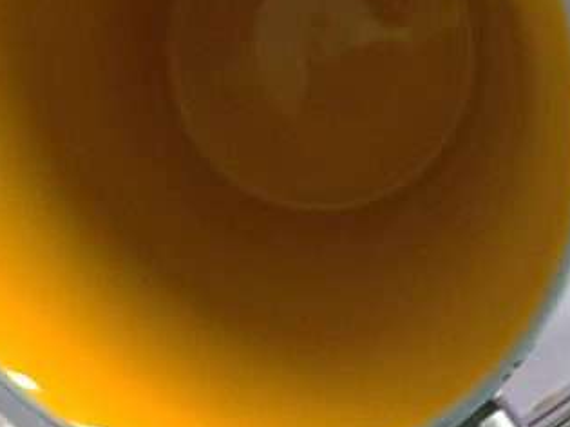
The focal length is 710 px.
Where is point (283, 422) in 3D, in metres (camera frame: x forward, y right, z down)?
(0.093, 0.000, 0.028)

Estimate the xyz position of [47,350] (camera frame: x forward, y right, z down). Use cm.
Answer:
(9.7, -3.3, 1.9)

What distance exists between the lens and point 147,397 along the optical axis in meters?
0.10

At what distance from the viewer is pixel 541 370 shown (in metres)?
0.79

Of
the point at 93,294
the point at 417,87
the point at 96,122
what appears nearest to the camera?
the point at 93,294

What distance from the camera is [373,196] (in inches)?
6.18

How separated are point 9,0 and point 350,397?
74mm

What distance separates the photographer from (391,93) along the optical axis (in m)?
0.16

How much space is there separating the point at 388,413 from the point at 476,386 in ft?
0.04

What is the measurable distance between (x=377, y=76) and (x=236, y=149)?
0.111 ft

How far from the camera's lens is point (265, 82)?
15.8cm

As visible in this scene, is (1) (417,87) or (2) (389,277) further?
(1) (417,87)

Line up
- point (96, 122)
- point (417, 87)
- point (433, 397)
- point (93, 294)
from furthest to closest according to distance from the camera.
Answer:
point (417, 87)
point (96, 122)
point (93, 294)
point (433, 397)

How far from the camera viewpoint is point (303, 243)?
0.471 feet

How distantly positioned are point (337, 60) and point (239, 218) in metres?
0.04

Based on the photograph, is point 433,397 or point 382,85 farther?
point 382,85

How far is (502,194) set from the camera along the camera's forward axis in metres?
0.10

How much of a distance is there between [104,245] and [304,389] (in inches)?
1.77

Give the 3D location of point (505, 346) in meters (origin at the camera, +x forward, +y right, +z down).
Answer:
(0.080, 0.025, 0.015)

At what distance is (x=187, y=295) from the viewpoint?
0.400 feet

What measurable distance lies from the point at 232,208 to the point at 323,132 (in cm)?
2.6

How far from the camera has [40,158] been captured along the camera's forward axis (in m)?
0.12

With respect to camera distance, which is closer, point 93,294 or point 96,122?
point 93,294
